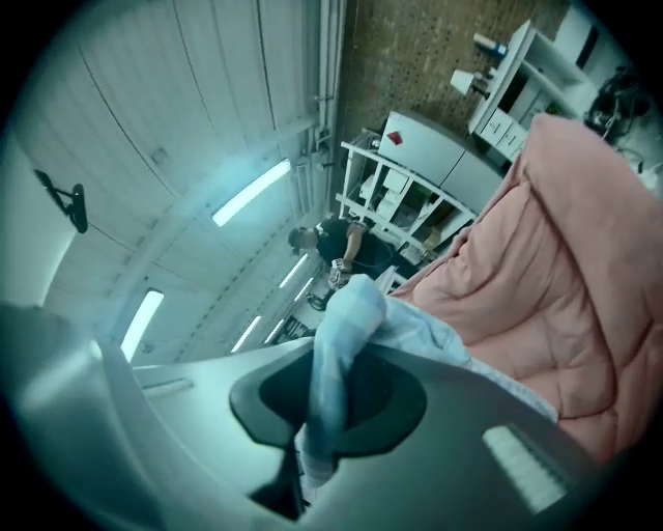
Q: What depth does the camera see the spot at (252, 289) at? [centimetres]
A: approximately 326.8 centimetres
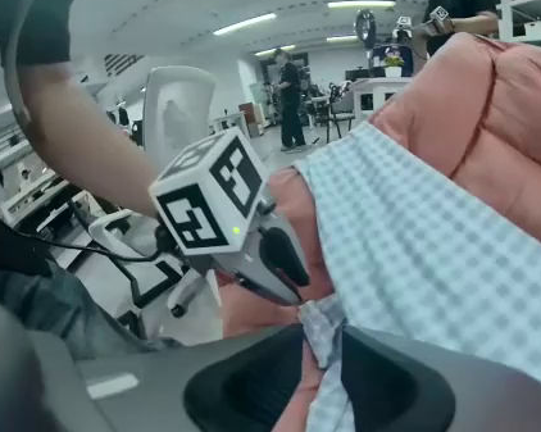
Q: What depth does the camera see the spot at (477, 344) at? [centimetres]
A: approximately 7.2 centimetres
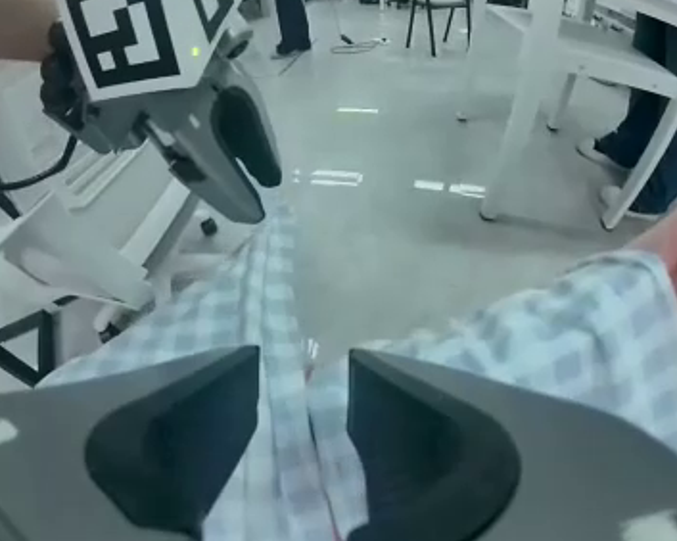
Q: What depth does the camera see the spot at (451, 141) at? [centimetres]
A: approximately 120.5 centimetres
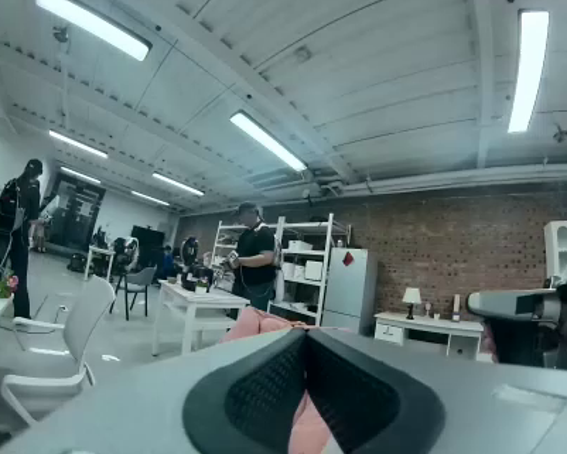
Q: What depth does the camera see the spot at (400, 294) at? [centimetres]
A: approximately 260.4 centimetres
